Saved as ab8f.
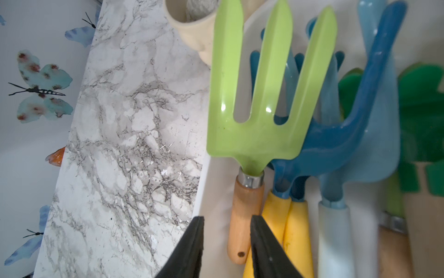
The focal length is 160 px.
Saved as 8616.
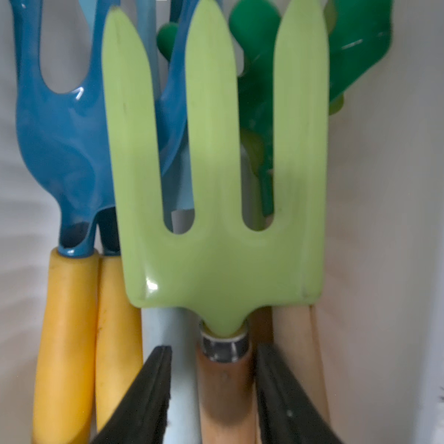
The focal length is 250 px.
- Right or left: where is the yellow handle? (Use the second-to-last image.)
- right
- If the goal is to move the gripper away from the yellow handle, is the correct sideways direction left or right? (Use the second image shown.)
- right
